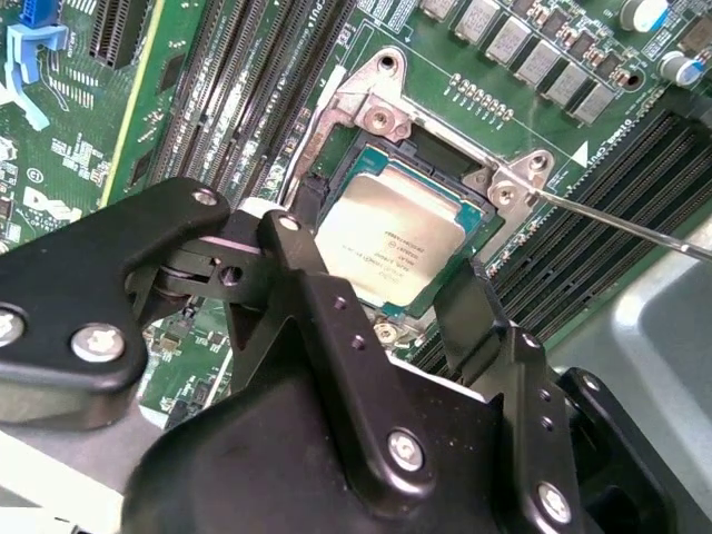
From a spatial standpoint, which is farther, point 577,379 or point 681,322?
point 681,322

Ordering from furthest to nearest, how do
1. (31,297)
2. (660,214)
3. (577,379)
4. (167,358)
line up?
(167,358)
(660,214)
(577,379)
(31,297)

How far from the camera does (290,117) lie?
130mm

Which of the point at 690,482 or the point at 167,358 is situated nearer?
the point at 690,482

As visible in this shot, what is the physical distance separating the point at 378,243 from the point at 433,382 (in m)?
0.06

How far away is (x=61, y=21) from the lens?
118 mm

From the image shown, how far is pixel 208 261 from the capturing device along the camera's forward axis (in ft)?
0.34

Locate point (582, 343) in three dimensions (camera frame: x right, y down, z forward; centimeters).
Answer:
(9.0, 3.1, 17.3)

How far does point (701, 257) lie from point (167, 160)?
0.465 feet

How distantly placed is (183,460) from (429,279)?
0.368ft

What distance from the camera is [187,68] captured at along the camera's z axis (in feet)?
0.40

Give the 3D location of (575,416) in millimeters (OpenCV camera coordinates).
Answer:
(56, 39, 110)

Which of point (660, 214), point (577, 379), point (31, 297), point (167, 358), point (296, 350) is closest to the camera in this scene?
point (31, 297)

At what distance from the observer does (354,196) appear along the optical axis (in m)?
0.14

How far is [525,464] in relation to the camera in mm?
74

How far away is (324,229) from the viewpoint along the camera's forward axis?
0.471 feet

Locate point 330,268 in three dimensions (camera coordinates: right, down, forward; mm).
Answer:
(-8, 2, 153)

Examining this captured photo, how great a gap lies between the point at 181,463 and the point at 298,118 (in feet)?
0.33

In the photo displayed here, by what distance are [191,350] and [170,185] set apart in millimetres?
107

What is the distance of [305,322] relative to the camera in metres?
0.08

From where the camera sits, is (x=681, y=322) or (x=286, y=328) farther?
(x=681, y=322)

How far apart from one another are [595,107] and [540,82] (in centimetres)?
1.8

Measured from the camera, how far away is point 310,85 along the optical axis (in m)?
0.12
